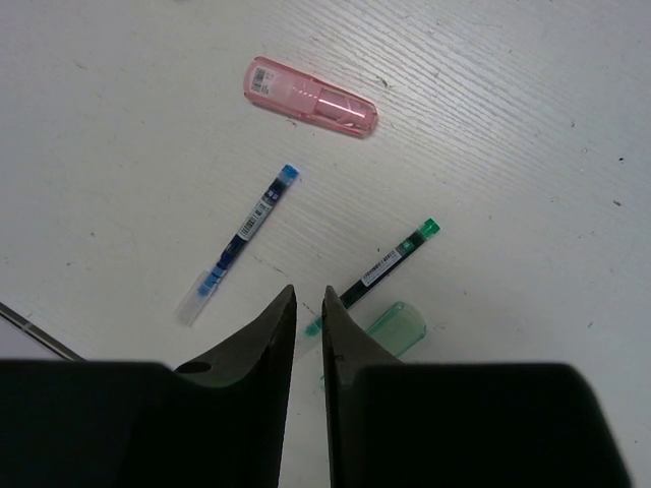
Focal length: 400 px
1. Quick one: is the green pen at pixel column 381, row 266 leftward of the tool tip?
No
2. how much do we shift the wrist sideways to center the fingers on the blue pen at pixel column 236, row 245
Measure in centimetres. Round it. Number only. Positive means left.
5
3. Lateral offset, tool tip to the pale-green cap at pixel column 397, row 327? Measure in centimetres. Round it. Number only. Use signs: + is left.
-5
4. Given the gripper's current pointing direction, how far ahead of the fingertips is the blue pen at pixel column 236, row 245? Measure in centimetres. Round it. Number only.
9
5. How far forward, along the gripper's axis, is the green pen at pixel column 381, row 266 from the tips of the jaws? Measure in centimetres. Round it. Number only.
7
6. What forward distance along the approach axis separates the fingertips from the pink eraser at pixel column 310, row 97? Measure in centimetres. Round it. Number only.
14
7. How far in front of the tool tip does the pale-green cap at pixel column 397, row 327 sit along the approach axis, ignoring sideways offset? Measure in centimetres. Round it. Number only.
4
